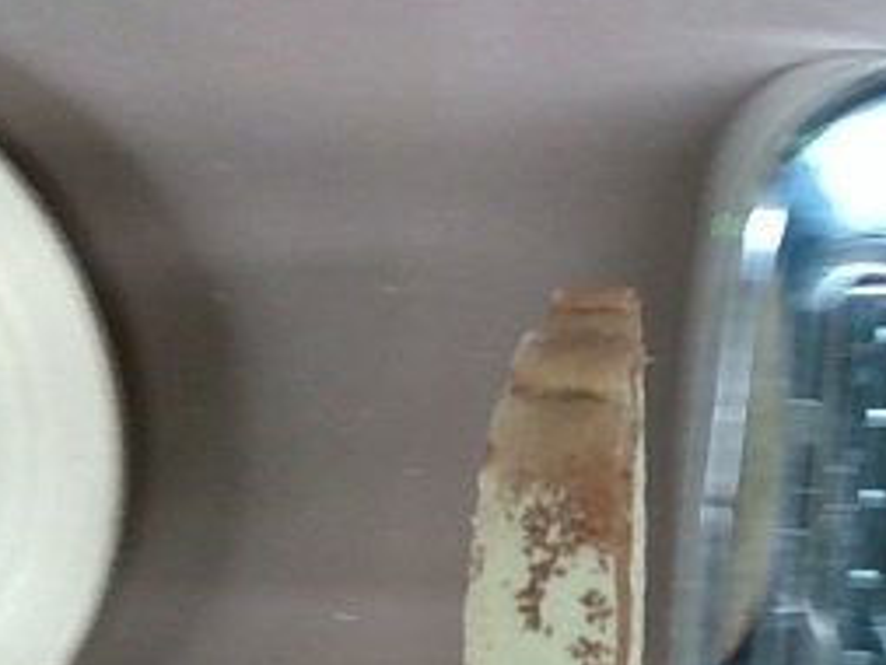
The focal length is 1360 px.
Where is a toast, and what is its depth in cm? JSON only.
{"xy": [558, 558], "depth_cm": 14.8}
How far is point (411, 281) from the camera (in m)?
0.49
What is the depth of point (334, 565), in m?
0.51
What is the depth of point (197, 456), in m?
0.50
